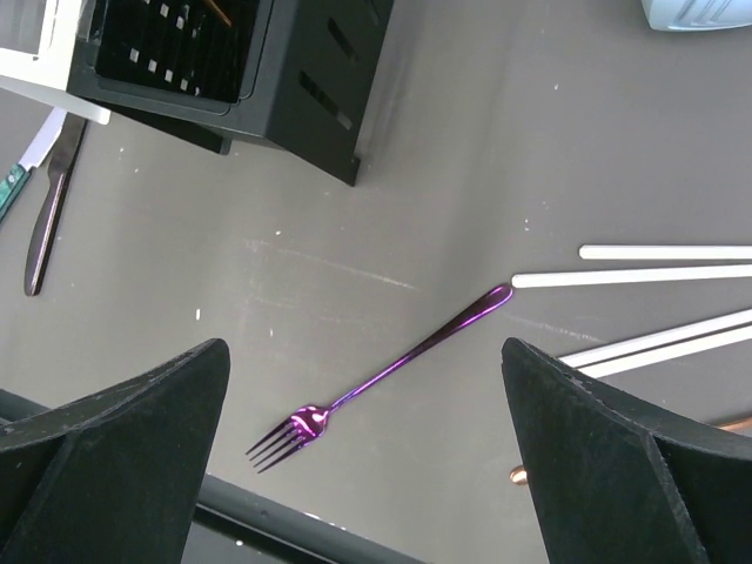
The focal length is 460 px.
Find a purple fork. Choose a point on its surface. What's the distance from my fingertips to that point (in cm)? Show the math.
Where the fingertips would meet: pixel (364, 348), depth ≈ 14.9 cm
Purple fork: pixel (303, 425), depth ≈ 32.9 cm
Forward = object depth - fingertip depth = 32.9 - 14.9 = 18.0 cm
Right of the fingertips ≈ -4.8 cm
Down from the fingertips ≈ 8.0 cm
Straight-line distance = √(forward² + right² + down²) = √(18.0² + (-4.8)² + 8.0²) = 20.3 cm
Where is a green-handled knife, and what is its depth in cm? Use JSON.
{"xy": [12, 185], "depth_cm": 37.5}
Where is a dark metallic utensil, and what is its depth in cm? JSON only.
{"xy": [66, 147], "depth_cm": 36.5}
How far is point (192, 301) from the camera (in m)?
0.349
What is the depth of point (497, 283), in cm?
29.6
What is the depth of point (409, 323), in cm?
31.0
